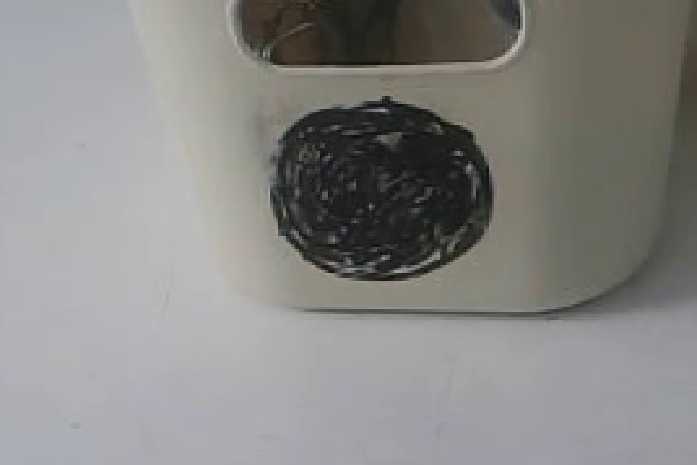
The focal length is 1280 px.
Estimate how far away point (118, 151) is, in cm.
56.7
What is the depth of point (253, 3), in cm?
36.4
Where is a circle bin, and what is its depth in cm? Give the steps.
Pixel: (404, 92)
Edge pixels: (146, 61), (682, 61)
Apparent span = 682 − 146 = 536 px
Physical span ≈ 16.0 cm
Distance from the camera = focal length × physical span ÷ apparent span = 1280 × 16.0 ÷ 536 = 38.2 cm
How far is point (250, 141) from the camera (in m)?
0.393
